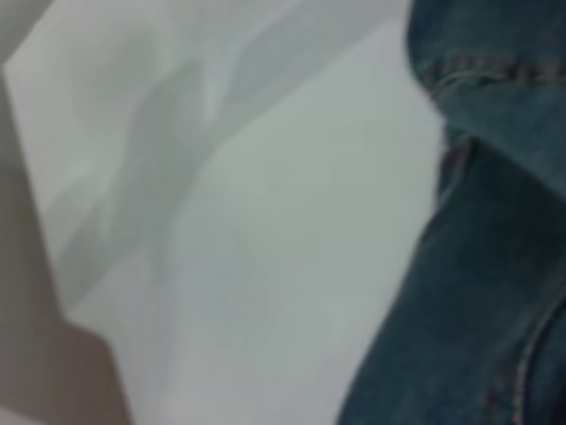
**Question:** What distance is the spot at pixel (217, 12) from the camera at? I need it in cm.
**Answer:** 50.1 centimetres

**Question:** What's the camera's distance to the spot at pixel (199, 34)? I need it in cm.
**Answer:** 50.3 centimetres

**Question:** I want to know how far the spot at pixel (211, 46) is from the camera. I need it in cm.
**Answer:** 48.7 centimetres

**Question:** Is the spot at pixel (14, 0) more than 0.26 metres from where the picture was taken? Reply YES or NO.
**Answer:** YES

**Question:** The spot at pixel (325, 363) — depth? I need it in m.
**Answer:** 0.326 metres

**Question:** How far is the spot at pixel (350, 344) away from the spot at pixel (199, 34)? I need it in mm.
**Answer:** 244 millimetres

